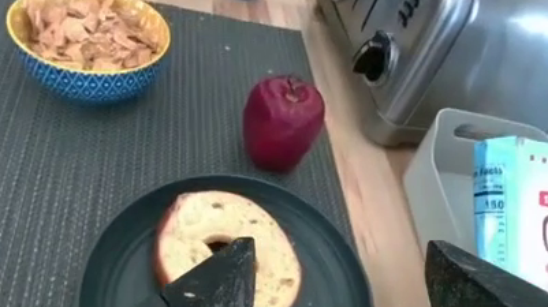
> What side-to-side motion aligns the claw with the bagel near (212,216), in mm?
Estimate: 75 mm to the left.
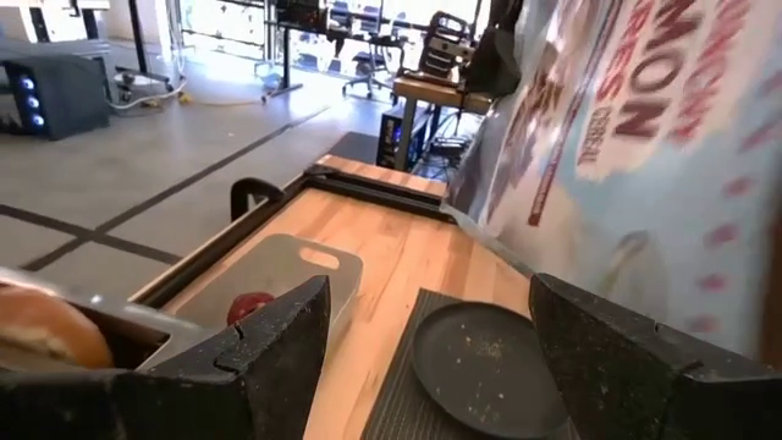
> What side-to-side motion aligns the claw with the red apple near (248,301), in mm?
Estimate: 165 mm to the left.
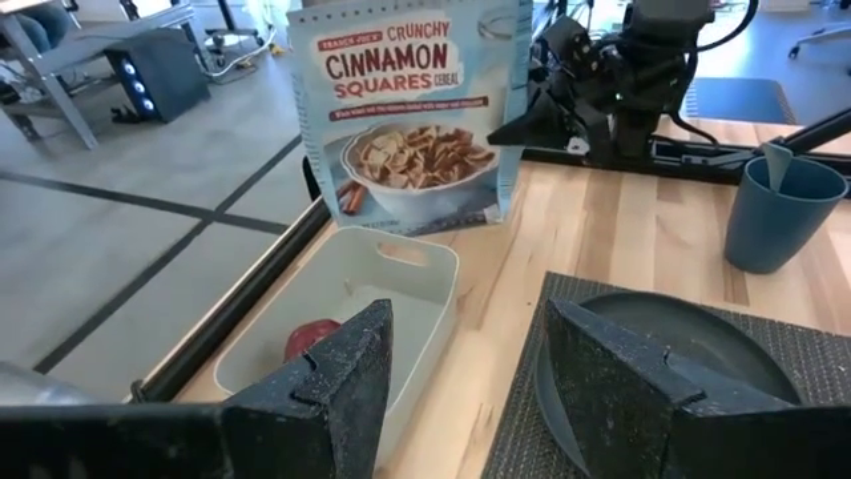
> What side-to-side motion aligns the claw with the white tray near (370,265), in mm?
Estimate: 75 mm to the left.
